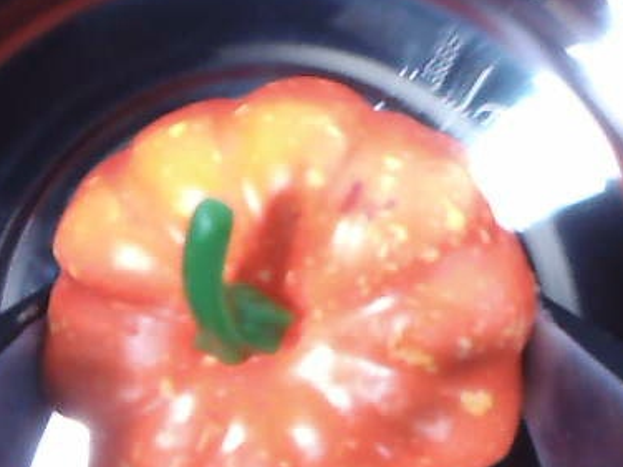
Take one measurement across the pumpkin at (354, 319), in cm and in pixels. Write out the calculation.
Actual size ~ 7.6 cm
Edges: (48, 319), (532, 319)
Size in the image = 532 - 48 = 484 px
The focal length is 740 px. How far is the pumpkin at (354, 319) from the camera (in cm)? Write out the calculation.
Distance = focal length * actual size / size in the image = 740 * 7.6 / 484 = 11.6 cm
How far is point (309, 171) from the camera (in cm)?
11.0
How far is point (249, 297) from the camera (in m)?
0.102
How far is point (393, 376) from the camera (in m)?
0.109
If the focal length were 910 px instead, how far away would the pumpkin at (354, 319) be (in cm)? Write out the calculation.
Distance = focal length * actual size / size in the image = 910 * 7.6 / 484 = 14.3 cm
